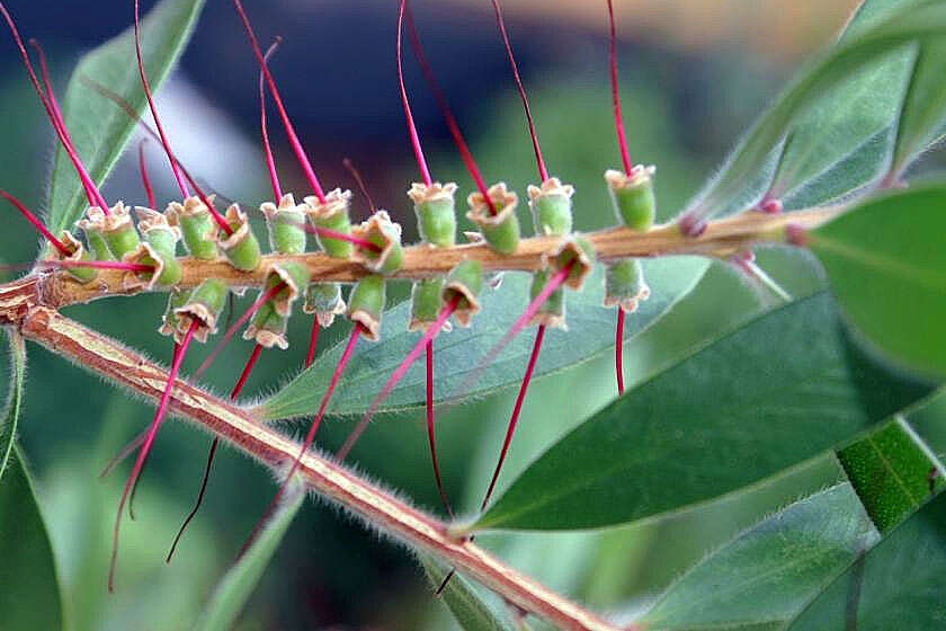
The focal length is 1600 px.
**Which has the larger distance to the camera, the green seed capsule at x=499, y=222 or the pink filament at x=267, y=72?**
the pink filament

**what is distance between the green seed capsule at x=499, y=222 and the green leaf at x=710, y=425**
2.2 cm

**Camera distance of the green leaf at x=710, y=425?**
11.9 cm

